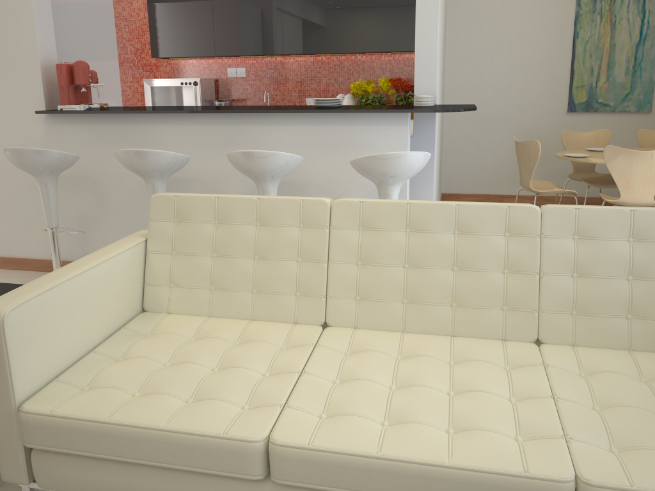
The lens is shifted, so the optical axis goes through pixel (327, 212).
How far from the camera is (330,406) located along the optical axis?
1.69 m

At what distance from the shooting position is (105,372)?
1.89 metres

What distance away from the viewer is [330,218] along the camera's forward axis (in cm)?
223

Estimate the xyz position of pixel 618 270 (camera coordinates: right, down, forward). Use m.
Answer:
(1.02, 0.20, 1.99)

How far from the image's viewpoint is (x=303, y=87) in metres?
6.72

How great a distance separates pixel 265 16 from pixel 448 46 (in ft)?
6.73

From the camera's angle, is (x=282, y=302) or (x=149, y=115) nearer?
(x=282, y=302)

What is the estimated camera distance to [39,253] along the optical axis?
4.29m

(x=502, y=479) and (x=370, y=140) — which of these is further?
(x=370, y=140)

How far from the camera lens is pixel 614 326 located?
6.50 feet

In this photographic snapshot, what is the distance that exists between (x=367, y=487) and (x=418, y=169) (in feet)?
6.35

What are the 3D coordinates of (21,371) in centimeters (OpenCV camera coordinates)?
(-93, 48, 172)

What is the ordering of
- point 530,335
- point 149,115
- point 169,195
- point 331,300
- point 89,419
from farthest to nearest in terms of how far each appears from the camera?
point 149,115 > point 169,195 > point 331,300 > point 530,335 > point 89,419

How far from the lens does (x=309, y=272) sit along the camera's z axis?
87.6 inches

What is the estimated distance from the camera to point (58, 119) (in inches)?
158

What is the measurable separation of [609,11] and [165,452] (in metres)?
6.06

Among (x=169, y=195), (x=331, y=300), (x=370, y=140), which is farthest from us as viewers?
(x=370, y=140)

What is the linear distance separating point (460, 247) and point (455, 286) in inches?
5.8

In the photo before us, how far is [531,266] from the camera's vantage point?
2.05 meters

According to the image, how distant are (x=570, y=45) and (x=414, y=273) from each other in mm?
4886

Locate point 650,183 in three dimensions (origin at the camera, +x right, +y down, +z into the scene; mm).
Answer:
(2359, -212, 4140)

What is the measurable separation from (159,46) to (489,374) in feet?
19.5
